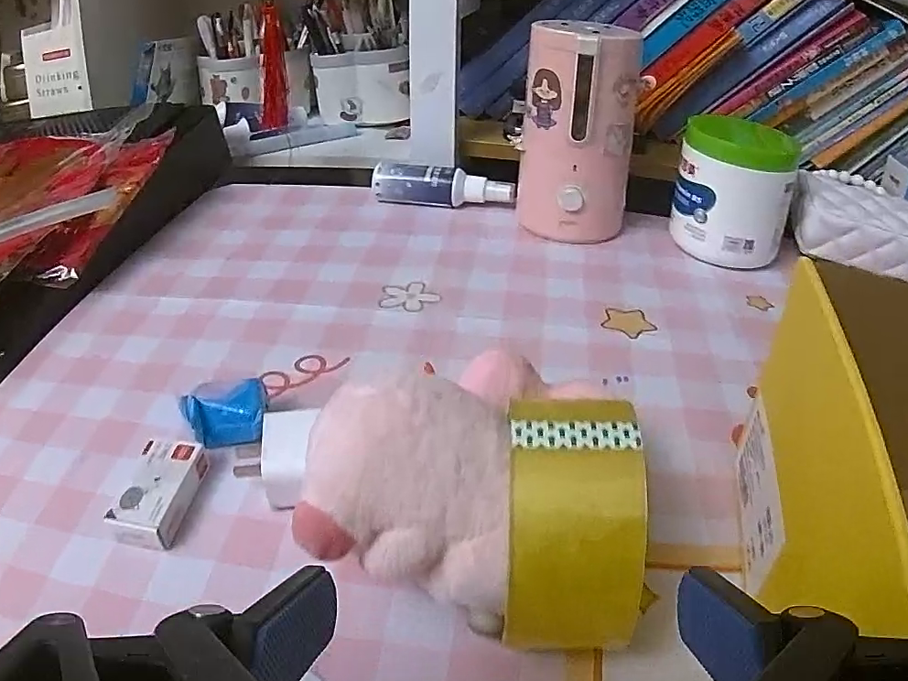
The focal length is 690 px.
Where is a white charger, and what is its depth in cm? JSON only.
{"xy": [280, 461], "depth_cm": 28.8}
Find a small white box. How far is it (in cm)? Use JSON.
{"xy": [156, 502], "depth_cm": 27.5}
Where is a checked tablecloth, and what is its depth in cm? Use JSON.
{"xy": [179, 283], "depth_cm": 45.1}
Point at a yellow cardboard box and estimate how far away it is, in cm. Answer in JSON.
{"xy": [831, 393], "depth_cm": 20.8}
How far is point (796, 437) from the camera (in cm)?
23.7
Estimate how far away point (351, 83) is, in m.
0.69
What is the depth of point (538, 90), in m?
0.46
